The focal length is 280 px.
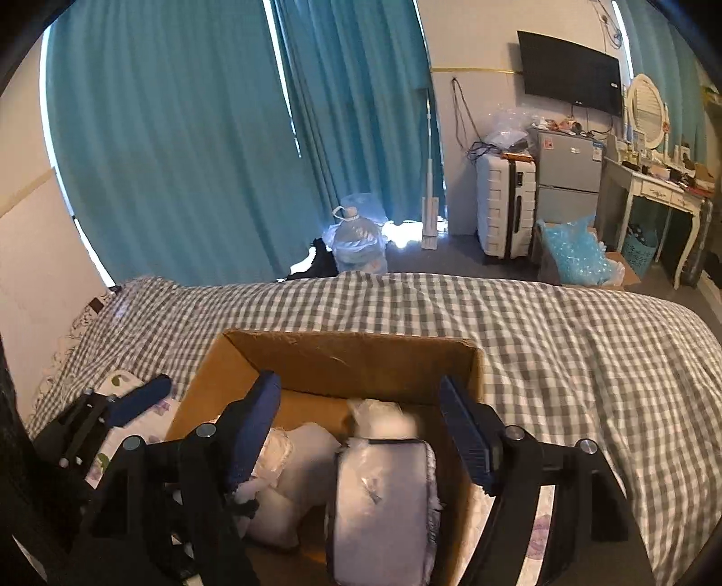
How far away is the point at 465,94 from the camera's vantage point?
123.5 centimetres

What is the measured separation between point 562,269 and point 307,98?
1827 mm

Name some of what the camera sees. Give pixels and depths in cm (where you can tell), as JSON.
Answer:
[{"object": "plastic pack", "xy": [383, 501], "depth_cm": 10.6}, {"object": "flowered pillow", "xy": [117, 383]}, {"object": "white cloths", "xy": [293, 469], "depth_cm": 18.4}]

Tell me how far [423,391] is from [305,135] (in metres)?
1.94

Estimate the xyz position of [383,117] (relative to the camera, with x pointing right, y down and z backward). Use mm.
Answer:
(149, -1199, -1516)

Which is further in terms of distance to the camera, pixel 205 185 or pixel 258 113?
pixel 258 113

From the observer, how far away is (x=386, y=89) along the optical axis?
4.569 feet

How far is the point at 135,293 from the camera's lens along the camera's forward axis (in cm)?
59.4

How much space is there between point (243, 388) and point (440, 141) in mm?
1771

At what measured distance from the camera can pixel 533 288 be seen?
35.4cm

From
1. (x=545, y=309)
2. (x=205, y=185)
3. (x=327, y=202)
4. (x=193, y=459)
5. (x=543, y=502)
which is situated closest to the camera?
(x=193, y=459)

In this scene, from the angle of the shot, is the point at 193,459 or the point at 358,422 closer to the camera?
the point at 193,459

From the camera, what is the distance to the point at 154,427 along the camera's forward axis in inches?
11.25

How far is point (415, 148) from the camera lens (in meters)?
1.61

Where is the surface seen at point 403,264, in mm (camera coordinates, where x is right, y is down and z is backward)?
(266, -231, -1689)

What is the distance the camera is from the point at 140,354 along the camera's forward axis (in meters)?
0.40

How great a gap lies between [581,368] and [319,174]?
196.8cm

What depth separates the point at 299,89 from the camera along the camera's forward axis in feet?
4.71
